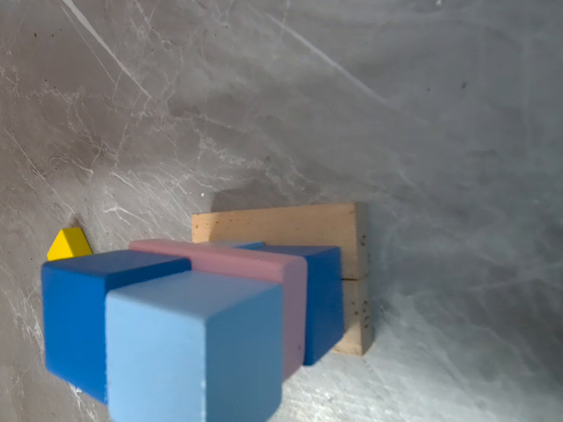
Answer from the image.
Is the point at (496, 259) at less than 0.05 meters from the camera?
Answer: No.
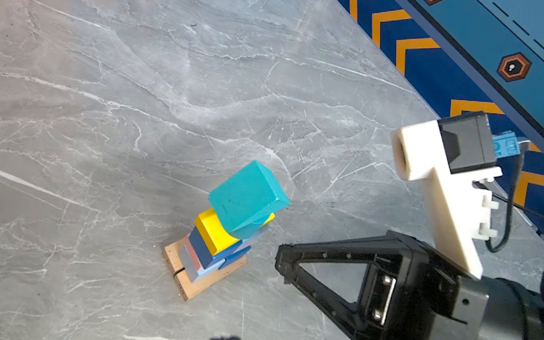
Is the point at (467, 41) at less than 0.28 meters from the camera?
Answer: No.
